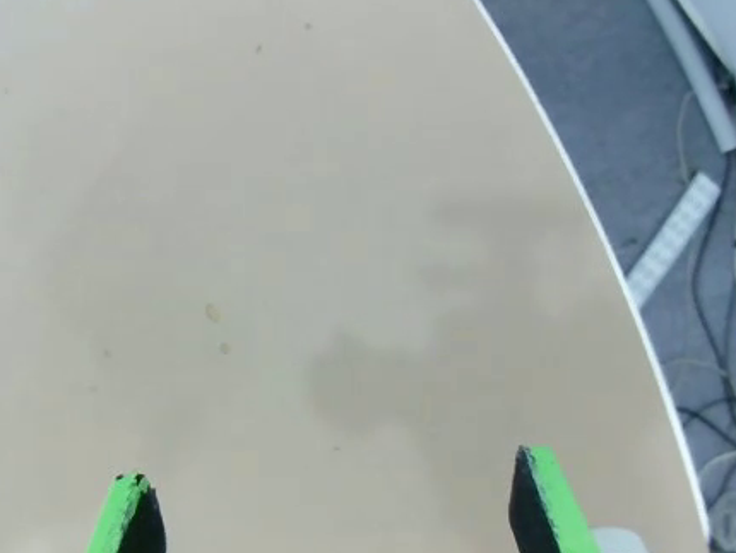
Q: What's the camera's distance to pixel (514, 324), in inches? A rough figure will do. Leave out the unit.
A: 13
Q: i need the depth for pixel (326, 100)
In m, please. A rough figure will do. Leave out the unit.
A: 0.37
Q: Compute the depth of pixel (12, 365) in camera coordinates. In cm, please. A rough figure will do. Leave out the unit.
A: 42
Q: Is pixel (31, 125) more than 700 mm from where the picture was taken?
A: No.
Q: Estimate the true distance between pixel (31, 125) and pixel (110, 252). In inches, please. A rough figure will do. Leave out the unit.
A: 6
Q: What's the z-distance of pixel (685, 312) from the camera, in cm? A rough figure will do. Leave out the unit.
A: 116
